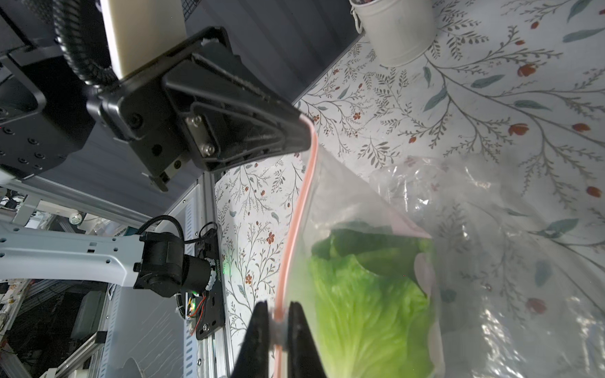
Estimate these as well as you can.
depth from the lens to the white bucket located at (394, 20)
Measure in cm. 32.4cm
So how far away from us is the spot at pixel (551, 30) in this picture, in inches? 11.4in
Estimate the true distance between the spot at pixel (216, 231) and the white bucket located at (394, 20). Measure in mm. 476mm
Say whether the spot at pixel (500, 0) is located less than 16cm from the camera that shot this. no
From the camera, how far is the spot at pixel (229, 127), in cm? 13.7cm
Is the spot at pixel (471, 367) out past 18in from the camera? no
